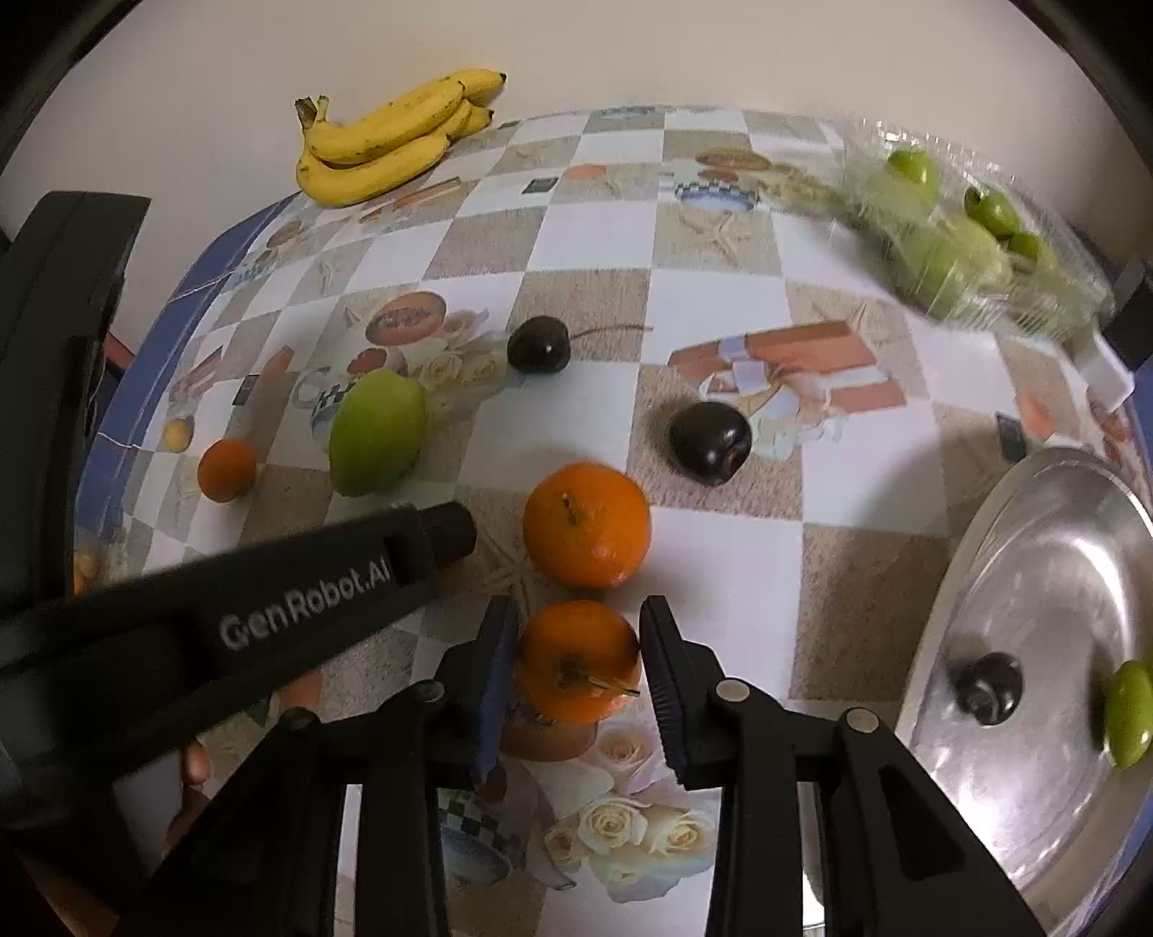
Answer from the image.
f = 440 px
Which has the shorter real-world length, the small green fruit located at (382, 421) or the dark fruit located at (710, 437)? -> the dark fruit
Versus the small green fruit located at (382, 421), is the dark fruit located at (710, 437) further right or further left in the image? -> right
